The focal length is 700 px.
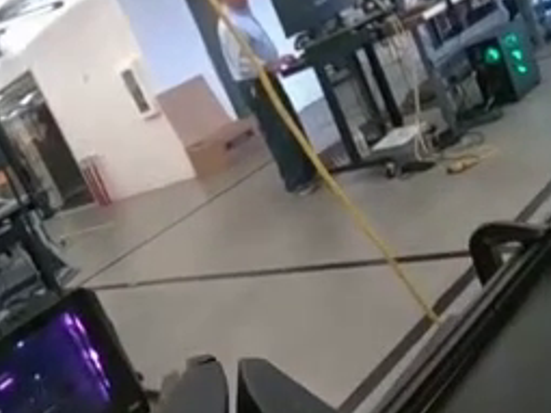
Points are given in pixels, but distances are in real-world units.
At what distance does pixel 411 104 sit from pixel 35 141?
3246 millimetres

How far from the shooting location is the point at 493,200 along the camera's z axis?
349.6 cm

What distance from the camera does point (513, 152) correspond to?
4100 mm

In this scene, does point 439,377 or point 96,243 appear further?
point 96,243

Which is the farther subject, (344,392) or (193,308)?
(193,308)

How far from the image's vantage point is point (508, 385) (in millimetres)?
550

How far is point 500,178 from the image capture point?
3.757m

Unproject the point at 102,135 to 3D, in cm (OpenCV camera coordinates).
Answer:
(-158.6, -65.0, 631.4)

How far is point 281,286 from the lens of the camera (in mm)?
3504

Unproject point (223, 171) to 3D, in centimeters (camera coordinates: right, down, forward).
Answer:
(-49.8, -31.0, 652.0)

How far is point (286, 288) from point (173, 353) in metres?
0.640

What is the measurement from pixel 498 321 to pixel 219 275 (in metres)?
3.487

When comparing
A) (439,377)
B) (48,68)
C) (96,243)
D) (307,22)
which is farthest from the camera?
(48,68)

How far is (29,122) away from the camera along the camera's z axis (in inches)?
240.36

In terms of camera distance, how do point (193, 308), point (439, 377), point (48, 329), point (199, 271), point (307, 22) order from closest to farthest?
1. point (439, 377)
2. point (48, 329)
3. point (193, 308)
4. point (199, 271)
5. point (307, 22)

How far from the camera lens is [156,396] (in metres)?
2.391

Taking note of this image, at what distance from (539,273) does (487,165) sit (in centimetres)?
345.5

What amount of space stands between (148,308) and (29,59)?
3.234 metres

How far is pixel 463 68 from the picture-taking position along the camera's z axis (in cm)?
511.5

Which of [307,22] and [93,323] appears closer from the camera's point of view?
[93,323]

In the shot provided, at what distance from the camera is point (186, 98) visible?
249.47 inches

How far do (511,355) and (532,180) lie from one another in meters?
3.120

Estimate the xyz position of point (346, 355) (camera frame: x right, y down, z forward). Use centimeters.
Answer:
(24.9, 54.0, 254.9)
